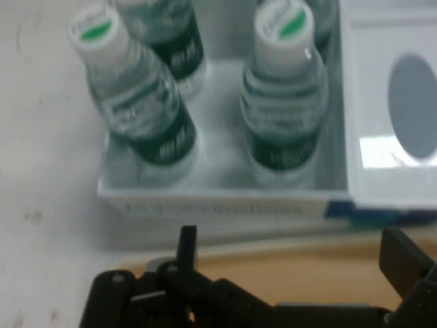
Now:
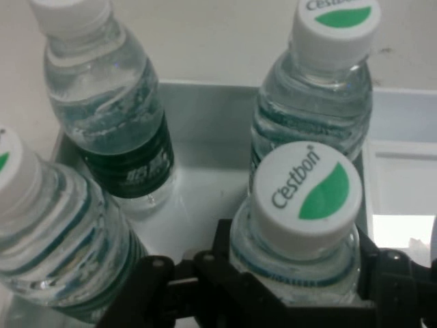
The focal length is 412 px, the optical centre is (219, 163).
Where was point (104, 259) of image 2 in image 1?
[165, 103]
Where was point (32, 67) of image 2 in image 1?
out of view
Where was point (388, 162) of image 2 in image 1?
[360, 33]
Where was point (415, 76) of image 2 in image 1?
out of view
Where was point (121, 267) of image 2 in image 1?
[175, 113]
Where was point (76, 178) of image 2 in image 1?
[144, 48]
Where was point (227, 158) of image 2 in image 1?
[244, 52]
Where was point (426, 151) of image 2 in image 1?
[388, 22]
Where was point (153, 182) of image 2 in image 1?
[190, 68]
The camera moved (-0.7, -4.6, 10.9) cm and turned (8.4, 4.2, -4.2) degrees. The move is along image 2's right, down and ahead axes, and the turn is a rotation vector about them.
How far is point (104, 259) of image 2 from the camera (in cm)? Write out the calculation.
Match in image 1: (165, 103)
Lens distortion: small
Corrected for the turn = (165, 103) rotated by (-8.4, -4.2, 4.2) degrees = (137, 159)
Parallax in y = 159 − 259 = -100 px
Pixels from centre = 159 − 163 = -4 px
Depth = (focal length × move down − pixels from centre × move ahead) ÷ parallax = (412 × (-4.6) − (-4) × 10.9) ÷ (-100) = (-1895.2 − (-43.6)) ÷ (-100) = -1851.6 ÷ (-100) = 18.5 cm
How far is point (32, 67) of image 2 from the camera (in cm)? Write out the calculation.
Match in image 1: out of view, so can't triangulate
Estimated depth ≈ 40.3 cm
